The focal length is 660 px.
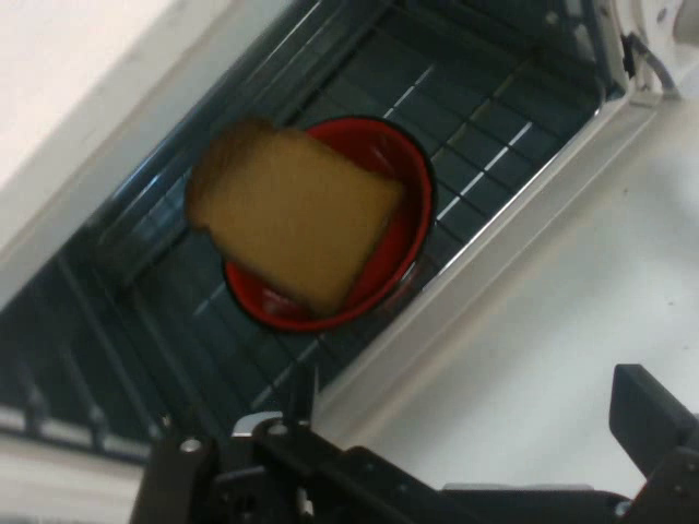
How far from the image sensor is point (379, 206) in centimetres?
43.5

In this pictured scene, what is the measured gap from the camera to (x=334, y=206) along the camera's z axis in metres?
0.434

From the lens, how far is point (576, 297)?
445 millimetres

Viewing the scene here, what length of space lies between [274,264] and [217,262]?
0.446ft

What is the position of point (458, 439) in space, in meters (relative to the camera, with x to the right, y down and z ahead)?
(0.072, 0.119, 0.443)

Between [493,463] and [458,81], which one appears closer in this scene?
[493,463]

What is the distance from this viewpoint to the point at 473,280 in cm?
43.8

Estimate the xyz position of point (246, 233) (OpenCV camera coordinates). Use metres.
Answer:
(-0.067, -0.018, 0.427)

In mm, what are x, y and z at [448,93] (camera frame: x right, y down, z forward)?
(76, -131, 514)

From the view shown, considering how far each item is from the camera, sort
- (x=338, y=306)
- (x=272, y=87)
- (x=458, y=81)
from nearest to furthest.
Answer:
(x=338, y=306)
(x=458, y=81)
(x=272, y=87)

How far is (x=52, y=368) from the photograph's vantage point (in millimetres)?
401

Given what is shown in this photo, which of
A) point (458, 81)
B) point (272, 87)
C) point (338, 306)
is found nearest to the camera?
point (338, 306)

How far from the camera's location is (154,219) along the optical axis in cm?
59.8

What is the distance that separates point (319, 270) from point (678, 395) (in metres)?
0.229

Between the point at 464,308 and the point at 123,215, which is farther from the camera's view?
the point at 123,215

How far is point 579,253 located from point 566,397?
0.100 meters

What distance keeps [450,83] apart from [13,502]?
1.319 ft

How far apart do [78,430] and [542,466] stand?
0.275m

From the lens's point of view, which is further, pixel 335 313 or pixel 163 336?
pixel 163 336

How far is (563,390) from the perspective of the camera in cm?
42.5

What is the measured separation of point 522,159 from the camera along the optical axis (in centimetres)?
46.3

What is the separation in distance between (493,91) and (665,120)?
0.122m

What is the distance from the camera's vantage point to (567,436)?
0.413 m
